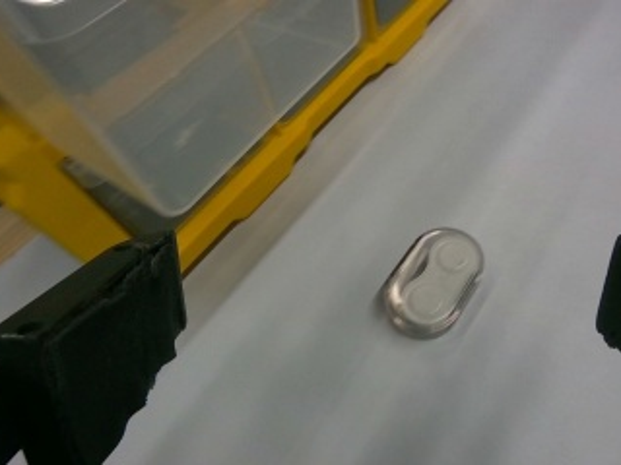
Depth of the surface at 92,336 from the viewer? Looks like 6.5cm.
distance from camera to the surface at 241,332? Maybe 24.9cm.
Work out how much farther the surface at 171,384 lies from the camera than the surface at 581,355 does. 4.7cm, approximately.
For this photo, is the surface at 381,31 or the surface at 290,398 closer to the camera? The surface at 290,398 is the nearer one.
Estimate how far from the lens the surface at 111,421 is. Depth: 6.9cm.
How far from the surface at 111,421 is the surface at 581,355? Somewhere around 20.9cm.
